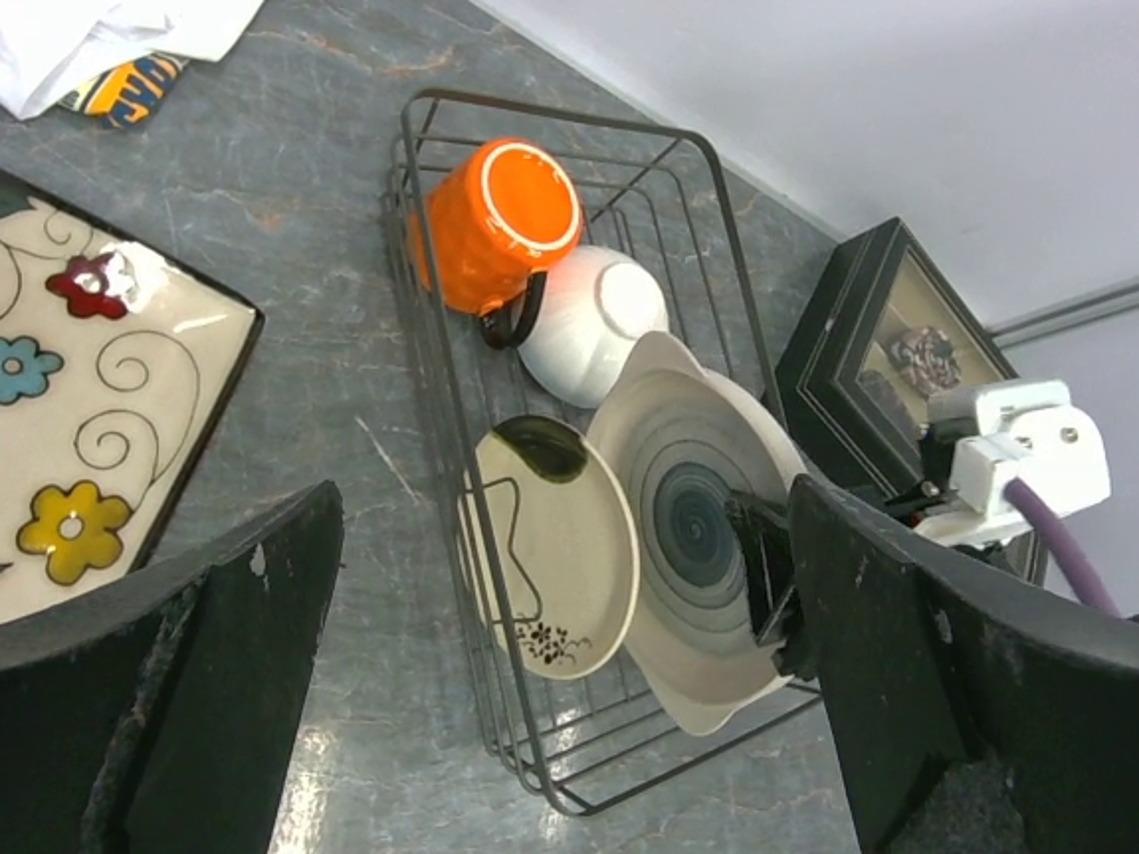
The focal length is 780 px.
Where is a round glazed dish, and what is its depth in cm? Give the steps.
Pixel: (684, 438)
Edge pixels: (675, 339), (742, 704)
Size in the image = sqrt((742 - 675)^2 + (704 - 339)^2) = 371 px
True size ≈ 18.6 cm
Distance from the camera = focal length * true size / size in the image = 780 * 18.6 / 371 = 39.1 cm
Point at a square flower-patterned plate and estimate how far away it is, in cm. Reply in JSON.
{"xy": [90, 359], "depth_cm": 40.2}
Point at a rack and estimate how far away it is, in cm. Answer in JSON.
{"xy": [591, 742], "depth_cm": 52.0}
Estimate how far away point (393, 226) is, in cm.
53.5
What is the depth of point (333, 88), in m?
0.536
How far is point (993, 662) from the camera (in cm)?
7.8
